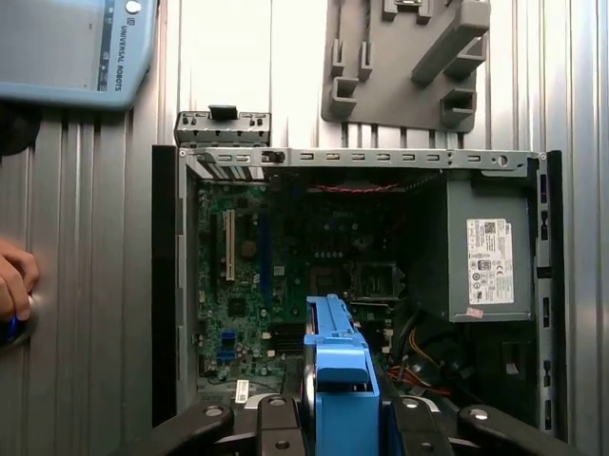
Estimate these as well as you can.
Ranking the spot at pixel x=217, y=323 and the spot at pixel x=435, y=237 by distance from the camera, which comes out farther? The spot at pixel x=217, y=323 lies farther out.
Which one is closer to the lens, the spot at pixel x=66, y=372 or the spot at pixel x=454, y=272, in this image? The nearer one is the spot at pixel x=454, y=272.
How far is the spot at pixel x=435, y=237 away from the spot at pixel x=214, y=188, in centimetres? Roughly 26.4 centimeters.
